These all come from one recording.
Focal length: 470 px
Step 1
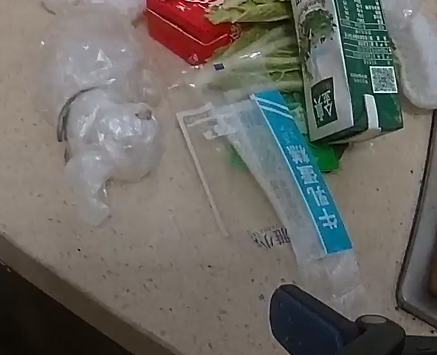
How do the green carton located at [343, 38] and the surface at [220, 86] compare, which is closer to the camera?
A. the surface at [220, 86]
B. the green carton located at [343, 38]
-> B.
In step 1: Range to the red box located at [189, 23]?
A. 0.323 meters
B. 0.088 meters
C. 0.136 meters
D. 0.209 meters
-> A.
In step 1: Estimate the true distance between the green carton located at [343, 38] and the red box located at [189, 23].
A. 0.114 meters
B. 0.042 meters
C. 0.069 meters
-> A.
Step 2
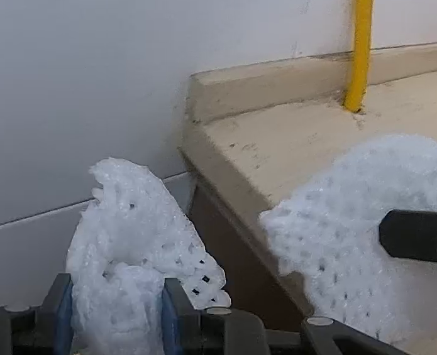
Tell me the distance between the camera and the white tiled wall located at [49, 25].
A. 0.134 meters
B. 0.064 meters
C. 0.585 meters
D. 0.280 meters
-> D.
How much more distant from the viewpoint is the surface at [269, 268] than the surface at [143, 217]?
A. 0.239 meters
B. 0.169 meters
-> A.
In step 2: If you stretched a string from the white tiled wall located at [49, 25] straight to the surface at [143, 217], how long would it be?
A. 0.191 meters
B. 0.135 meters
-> A.
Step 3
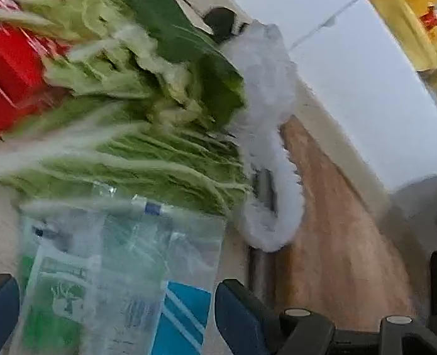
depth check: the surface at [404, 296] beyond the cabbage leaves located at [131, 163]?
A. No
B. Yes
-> B.
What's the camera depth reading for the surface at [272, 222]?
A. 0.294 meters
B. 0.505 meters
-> A.
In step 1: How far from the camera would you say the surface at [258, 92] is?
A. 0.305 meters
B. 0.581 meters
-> A.
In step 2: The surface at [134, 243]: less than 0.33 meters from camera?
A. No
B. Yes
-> B.
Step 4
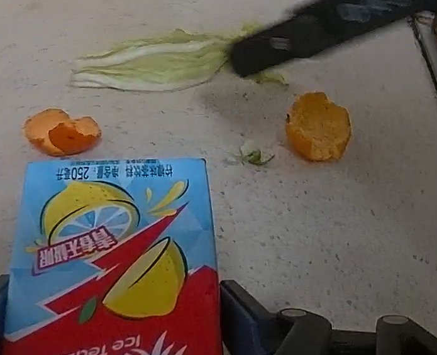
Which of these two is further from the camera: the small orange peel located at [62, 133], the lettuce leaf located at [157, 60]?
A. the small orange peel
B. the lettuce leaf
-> B.
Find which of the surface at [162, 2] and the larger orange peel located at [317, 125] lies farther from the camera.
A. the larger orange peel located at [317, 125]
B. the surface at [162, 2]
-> B.
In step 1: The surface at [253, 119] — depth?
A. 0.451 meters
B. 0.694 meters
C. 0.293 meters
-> C.
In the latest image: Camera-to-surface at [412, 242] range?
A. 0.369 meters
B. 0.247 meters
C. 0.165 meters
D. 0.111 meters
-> B.
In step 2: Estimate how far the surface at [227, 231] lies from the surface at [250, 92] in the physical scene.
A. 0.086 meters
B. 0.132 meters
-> B.
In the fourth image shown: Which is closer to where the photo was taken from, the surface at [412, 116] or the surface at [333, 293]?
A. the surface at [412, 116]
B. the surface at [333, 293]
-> B.
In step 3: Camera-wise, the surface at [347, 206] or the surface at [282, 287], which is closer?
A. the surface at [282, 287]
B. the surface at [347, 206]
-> A.
